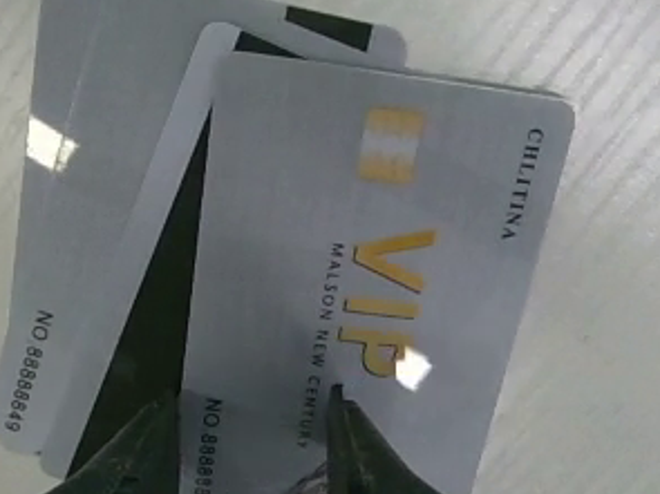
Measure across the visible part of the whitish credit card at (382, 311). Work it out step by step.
Actual span ≈ 5.3 cm
Opposite edges: (193, 289), (515, 327)
Apparent span = √((515 − 193)² + (327 − 289)²) = 324 px
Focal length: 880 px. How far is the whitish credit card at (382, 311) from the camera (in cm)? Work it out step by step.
Distance = focal length × actual span ÷ apparent span = 880 × 5.3 ÷ 324 = 14.4 cm
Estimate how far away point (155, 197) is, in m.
0.139
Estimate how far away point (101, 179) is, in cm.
13.8
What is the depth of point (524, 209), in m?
0.137
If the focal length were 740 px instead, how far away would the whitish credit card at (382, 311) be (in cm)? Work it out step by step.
Distance = focal length × actual span ÷ apparent span = 740 × 5.3 ÷ 324 = 12.1 cm
